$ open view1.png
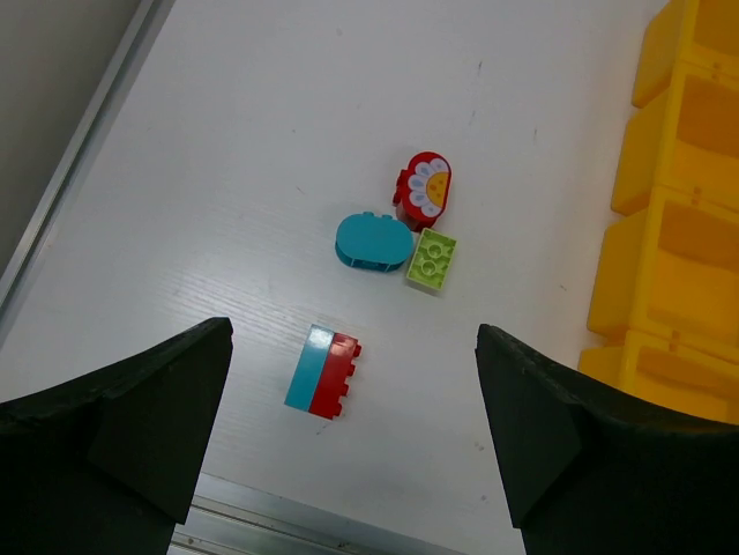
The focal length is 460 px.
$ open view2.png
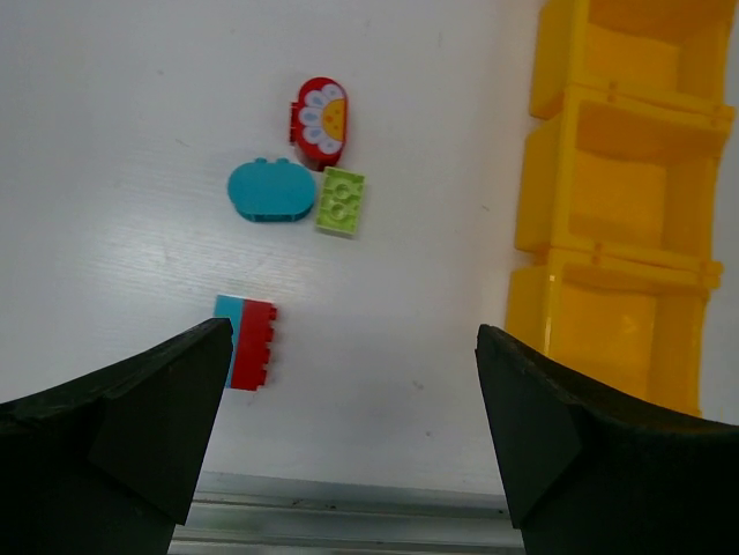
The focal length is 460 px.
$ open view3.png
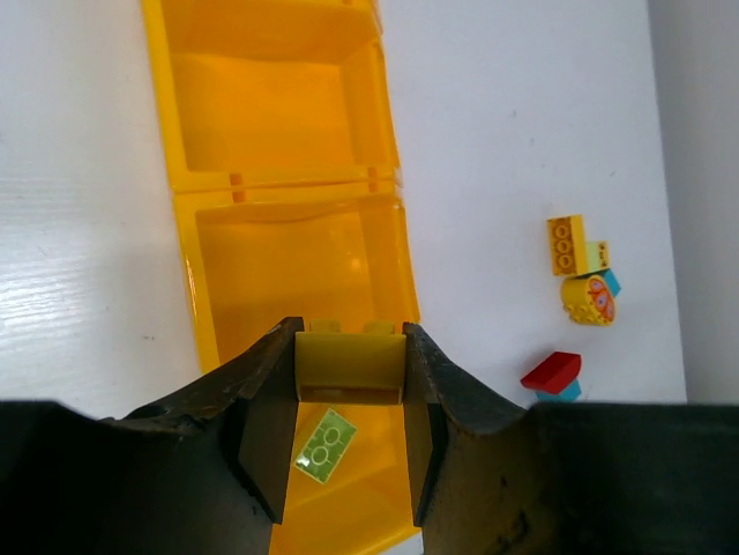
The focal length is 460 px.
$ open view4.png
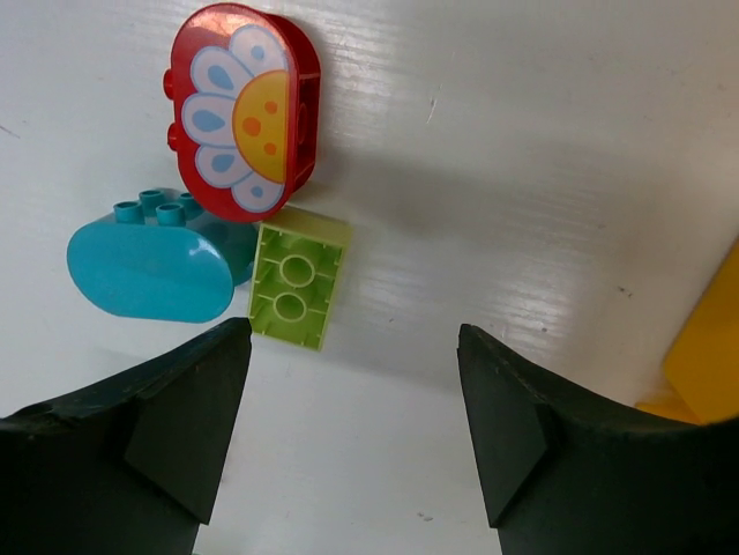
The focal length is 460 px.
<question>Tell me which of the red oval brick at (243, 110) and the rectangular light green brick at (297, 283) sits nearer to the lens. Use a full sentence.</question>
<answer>For the red oval brick at (243, 110) versus the rectangular light green brick at (297, 283), closer to the camera is the red oval brick.</answer>
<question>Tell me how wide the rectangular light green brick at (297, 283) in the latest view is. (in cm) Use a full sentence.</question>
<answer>The real-world width of the rectangular light green brick at (297, 283) in the latest view is close to 3.1 cm.</answer>
